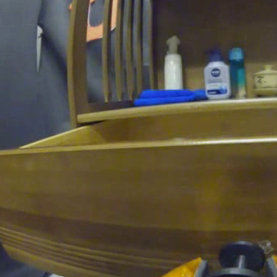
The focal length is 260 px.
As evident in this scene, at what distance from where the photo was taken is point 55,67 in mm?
1221

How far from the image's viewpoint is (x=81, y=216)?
0.179 metres

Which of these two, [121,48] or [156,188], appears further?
[121,48]

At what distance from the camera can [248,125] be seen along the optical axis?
31.3cm

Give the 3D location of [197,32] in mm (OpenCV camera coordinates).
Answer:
(134, -326, 642)

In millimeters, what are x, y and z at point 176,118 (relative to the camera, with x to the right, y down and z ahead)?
(51, -31, 358)

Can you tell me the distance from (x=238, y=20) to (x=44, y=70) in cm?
98.9

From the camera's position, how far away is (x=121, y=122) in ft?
1.321

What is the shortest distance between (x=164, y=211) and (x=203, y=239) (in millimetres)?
31

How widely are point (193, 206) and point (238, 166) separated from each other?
0.037 metres

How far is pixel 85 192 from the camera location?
0.561 ft

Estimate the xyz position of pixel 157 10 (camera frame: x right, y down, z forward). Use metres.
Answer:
(0.019, -0.418, 0.677)

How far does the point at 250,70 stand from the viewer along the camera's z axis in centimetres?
60.1

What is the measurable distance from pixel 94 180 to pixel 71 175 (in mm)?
19

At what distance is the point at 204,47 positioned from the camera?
64.2 centimetres

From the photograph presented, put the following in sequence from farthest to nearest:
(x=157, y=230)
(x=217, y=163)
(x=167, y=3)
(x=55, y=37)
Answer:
(x=55, y=37), (x=167, y=3), (x=157, y=230), (x=217, y=163)

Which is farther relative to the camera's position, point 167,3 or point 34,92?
point 34,92

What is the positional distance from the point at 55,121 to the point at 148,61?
0.749m

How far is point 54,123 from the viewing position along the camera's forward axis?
1.287 m

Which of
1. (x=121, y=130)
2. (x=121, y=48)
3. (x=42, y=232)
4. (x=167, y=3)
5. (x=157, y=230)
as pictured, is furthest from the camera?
(x=167, y=3)

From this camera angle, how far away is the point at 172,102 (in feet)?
1.786

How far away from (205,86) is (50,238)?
1.764 ft

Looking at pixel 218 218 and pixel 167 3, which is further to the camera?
pixel 167 3
